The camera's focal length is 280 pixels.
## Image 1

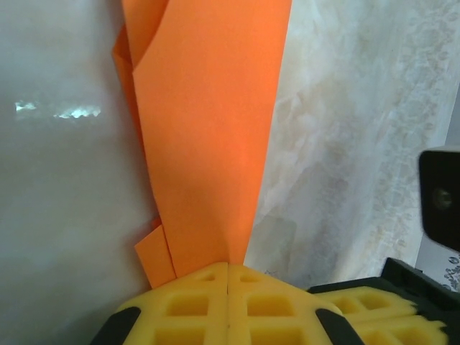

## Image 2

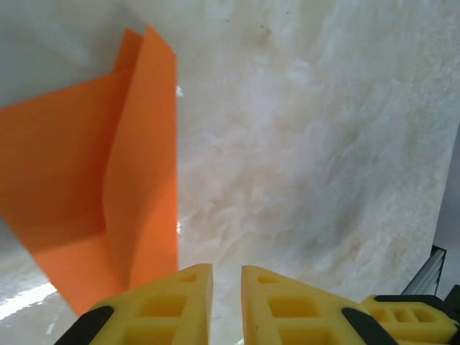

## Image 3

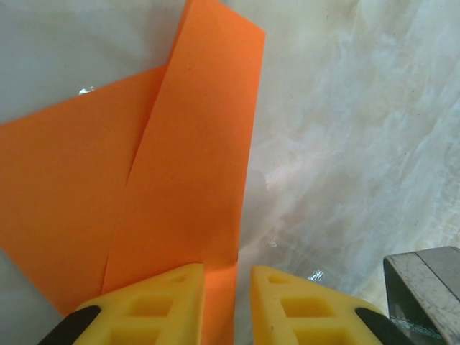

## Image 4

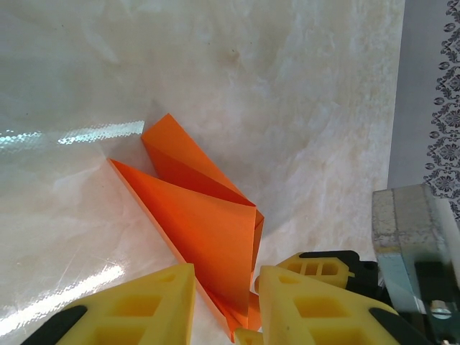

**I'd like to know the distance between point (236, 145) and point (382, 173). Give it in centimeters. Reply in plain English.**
37.2 cm or so.

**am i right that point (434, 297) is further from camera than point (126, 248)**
no

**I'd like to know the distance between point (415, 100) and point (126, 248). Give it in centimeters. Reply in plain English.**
I get 57.7 cm.

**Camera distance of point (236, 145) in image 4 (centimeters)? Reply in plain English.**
The camera is 20.0 cm from point (236, 145) in image 4.

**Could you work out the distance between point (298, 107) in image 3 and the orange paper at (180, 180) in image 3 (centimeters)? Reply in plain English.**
roughly 5.1 cm

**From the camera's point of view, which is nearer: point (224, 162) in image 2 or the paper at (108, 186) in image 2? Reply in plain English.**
I'd say the paper at (108, 186) in image 2.

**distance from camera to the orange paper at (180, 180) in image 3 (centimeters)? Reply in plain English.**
It's roughly 7.9 cm from the lens.

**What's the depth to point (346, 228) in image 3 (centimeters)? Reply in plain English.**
About 14.8 cm from the camera.

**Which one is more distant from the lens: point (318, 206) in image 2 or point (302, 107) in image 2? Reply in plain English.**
It's point (318, 206) in image 2.

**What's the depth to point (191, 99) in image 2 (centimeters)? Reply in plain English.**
Around 11.9 cm.

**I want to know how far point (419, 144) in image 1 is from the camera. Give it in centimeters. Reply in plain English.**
Approximately 28.6 cm.

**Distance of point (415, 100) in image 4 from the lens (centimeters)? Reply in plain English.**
The depth is 52.0 cm.

